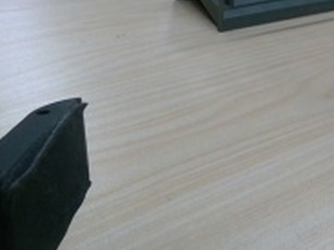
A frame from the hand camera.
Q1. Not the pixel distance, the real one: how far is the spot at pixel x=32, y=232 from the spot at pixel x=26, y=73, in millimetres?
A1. 253mm

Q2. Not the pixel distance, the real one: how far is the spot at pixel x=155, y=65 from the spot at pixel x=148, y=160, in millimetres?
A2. 109mm

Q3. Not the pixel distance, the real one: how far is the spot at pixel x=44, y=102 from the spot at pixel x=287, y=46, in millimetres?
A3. 217mm

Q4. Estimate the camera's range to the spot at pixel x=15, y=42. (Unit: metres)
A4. 0.348m

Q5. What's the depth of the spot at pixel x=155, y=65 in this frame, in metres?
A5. 0.318m

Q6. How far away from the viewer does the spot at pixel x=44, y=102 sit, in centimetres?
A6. 27.8cm

